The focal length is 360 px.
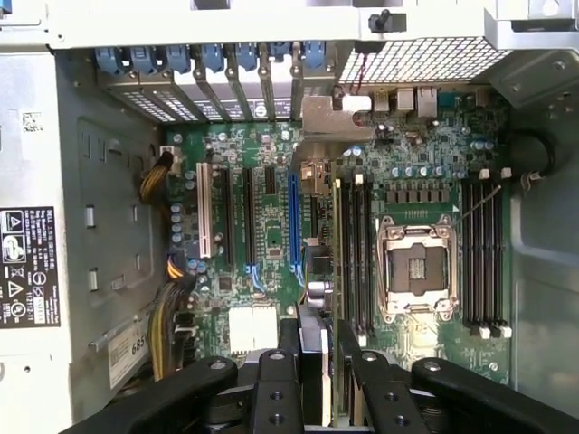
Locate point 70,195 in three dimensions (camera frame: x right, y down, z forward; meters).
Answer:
(-0.121, -0.014, 0.195)

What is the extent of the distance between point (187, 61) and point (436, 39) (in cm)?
14.1

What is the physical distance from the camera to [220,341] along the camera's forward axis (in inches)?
13.36

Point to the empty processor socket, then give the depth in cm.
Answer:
[415,266], 33.5 cm

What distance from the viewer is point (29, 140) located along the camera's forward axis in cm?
18.6

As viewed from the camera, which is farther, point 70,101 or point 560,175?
point 560,175

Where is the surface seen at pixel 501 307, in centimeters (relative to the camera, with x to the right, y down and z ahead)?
(20.1, 8.3, 33.7)

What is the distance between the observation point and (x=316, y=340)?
145 millimetres

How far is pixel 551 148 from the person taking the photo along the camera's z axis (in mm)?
284

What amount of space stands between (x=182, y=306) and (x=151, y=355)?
0.211 feet

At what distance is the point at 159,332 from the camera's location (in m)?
0.256

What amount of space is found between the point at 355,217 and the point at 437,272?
0.311 feet

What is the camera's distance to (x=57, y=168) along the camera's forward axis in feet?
0.615

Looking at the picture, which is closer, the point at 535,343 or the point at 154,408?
the point at 154,408

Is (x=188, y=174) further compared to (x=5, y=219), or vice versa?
(x=188, y=174)

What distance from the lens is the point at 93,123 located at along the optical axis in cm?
22.0

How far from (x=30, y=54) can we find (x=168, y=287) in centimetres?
16.3

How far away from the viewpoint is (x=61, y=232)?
7.45 inches
